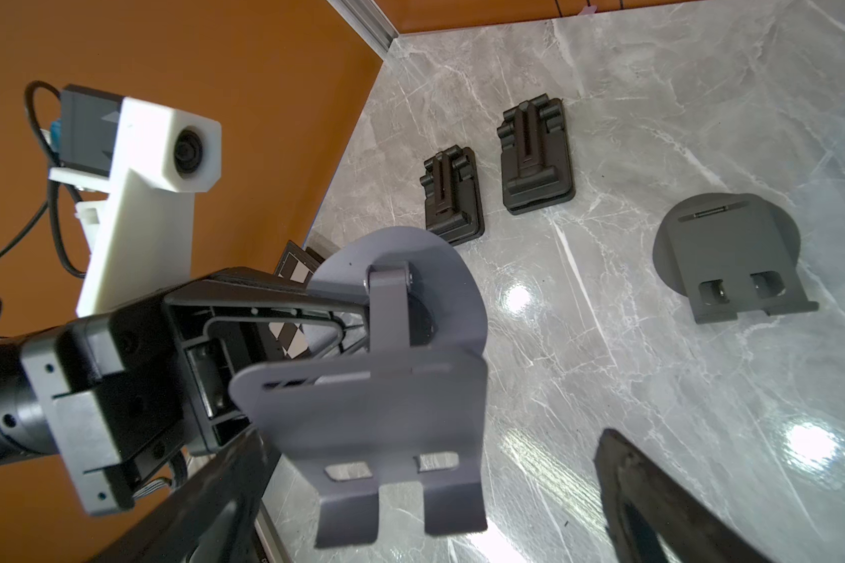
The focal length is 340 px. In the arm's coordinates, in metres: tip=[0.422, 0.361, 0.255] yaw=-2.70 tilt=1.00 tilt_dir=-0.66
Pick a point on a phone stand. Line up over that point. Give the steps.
Phone stand: pixel (396, 320)
Going straight down, the gripper lands at: (462, 442)
Error right in the image ≈ -0.028 m
Error up in the image ≈ 0.040 m
Image right, in the arm's axes = (cos(yaw), sin(yaw)) = (cos(-2.70), sin(-2.70)) = (-0.904, -0.427)
Image up, in the arm's axes = (-sin(yaw), cos(yaw)) = (0.427, -0.904)
Move = error right · image right + error up · image up = -0.028 · (-0.904, -0.427) + 0.040 · (0.427, -0.904) = (0.042, -0.024) m
Goal = tip + move = (0.422, 0.361) + (0.042, -0.024) = (0.464, 0.337) m
Distance to move = √(0.042² + (-0.024)²) = 0.048 m
Lined up before moving (within 0.02 m)? 0.048 ≥ 0.02, so no
